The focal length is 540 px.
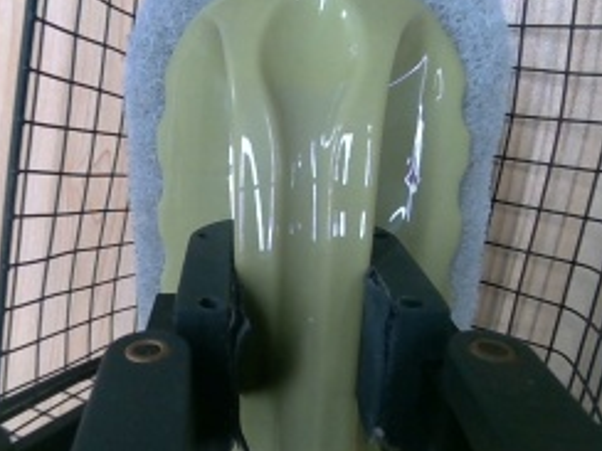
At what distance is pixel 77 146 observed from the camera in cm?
21.8

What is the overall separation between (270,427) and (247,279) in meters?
0.025

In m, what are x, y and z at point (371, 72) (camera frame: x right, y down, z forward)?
(0.011, -0.024, 0.085)

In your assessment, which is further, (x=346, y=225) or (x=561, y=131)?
(x=561, y=131)

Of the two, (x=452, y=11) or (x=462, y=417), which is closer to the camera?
(x=462, y=417)

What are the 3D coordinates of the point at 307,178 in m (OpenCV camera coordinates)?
(0.001, -0.007, 0.085)

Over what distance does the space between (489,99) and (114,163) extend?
15.3cm

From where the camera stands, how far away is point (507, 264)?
0.173 meters

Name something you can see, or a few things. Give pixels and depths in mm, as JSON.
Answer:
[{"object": "scrubber", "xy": [317, 188], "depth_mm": 85}]

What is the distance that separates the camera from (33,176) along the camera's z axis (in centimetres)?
23.0

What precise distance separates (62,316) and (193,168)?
16.4 centimetres

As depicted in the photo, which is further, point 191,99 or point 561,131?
point 561,131

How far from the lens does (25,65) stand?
127mm

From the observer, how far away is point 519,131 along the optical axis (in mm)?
169

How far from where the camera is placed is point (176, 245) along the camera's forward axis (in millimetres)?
108

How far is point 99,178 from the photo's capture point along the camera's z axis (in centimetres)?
21.3

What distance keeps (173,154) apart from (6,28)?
186mm

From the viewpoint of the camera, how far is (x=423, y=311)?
77 mm
